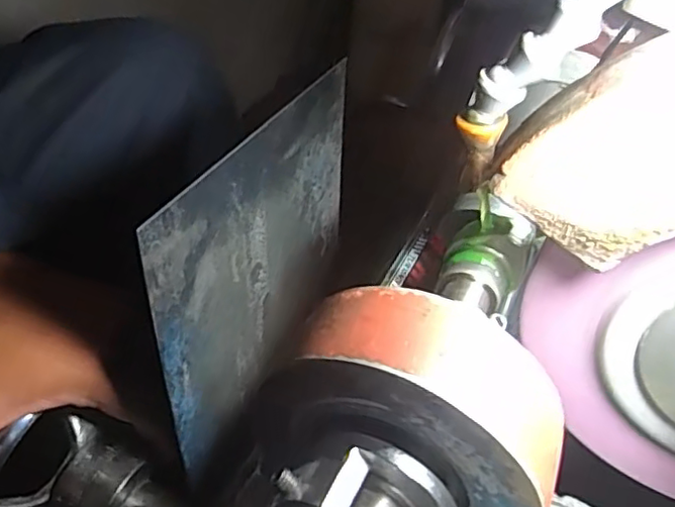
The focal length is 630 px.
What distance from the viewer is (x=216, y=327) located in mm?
286

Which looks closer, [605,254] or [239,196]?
[605,254]

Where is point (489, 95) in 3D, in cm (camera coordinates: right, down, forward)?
(4.7, -4.9, 19.7)

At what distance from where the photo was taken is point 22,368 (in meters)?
0.26

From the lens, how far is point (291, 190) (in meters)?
0.32

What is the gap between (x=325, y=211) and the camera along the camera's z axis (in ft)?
1.23

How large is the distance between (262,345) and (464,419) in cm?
20.7

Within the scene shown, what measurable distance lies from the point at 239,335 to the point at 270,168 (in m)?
0.09

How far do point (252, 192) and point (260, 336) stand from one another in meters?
0.09

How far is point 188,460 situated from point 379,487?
0.17 meters

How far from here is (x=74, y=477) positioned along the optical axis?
301mm

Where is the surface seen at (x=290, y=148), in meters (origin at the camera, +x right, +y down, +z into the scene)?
(-0.023, -0.051, 0.305)

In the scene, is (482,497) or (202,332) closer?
(482,497)

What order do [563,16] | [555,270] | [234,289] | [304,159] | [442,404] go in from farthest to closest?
[304,159] → [234,289] → [555,270] → [563,16] → [442,404]

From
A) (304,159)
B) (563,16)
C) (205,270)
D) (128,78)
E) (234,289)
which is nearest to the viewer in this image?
(563,16)

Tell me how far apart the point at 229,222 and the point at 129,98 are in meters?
0.19

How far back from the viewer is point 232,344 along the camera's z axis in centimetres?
30.9

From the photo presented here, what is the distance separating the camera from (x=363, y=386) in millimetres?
155

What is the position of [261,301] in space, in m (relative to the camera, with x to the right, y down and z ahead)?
(-0.040, 0.025, 0.326)

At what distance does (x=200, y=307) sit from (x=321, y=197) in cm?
11.8

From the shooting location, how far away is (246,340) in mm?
322

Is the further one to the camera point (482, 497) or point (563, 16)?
point (563, 16)

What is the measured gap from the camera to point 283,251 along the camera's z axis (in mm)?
333
